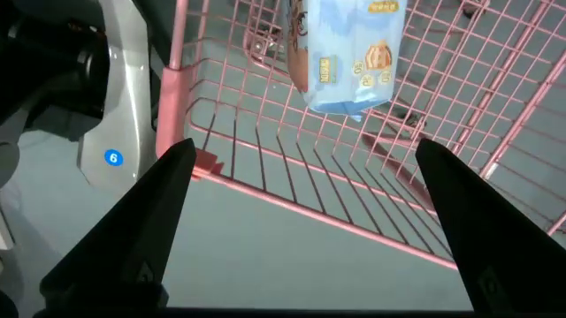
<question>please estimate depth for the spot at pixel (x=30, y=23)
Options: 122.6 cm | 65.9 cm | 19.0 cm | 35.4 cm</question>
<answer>65.9 cm</answer>
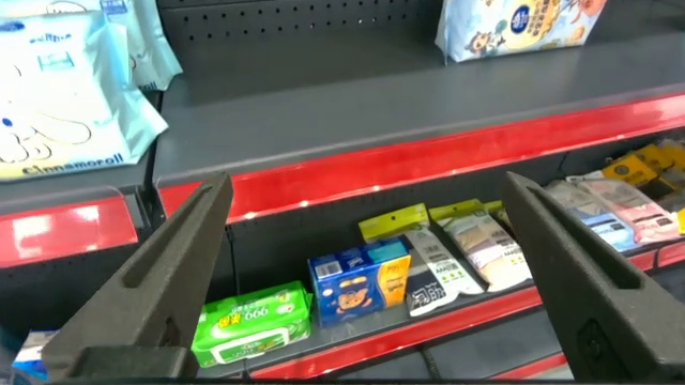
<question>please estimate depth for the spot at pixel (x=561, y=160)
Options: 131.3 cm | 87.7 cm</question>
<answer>87.7 cm</answer>
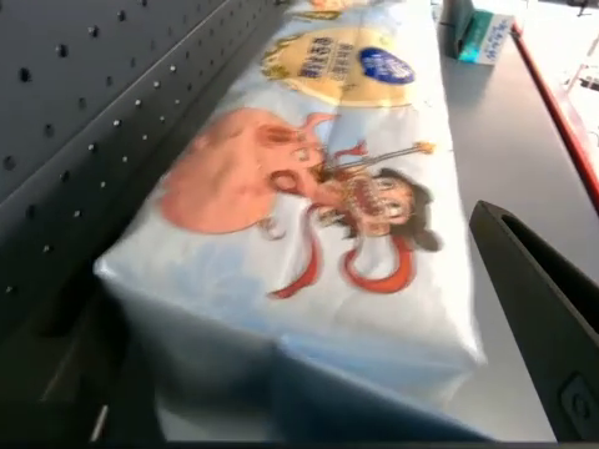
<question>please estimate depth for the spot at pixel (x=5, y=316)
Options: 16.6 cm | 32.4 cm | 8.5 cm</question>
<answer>16.6 cm</answer>
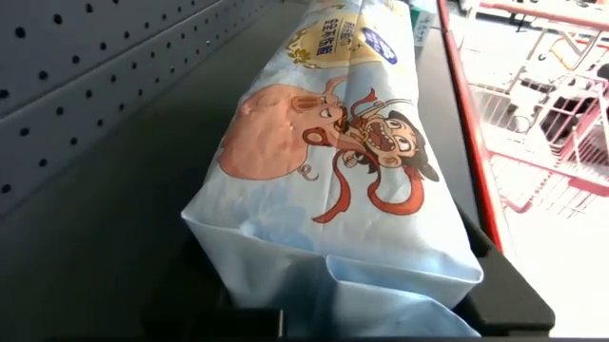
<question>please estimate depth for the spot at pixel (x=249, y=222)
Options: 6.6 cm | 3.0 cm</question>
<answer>6.6 cm</answer>
